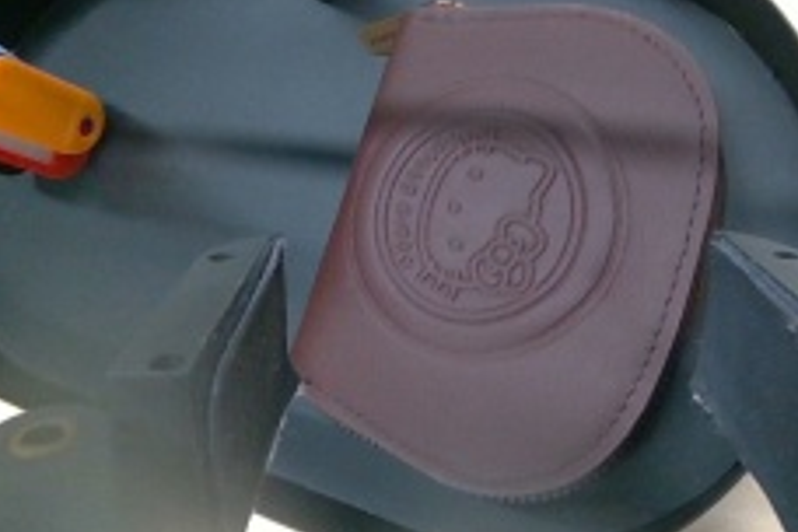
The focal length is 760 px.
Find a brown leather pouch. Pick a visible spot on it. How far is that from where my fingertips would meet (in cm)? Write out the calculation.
Where the fingertips would meet: at (486, 285), depth ≈ 11.2 cm
Brown leather pouch: at (505, 285), depth ≈ 16.3 cm
Forward = object depth − fingertip depth = 16.3 − 11.2 = 5.1 cm
Right of the fingertips ≈ 0.8 cm
Down from the fingertips ≈ 0.3 cm
Distance = √(forward² + right² + down²) = √(5.1² + 0.8² + 0.3²) = 5.2 cm
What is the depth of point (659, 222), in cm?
15.3
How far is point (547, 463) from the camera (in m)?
0.15
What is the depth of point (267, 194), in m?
0.22
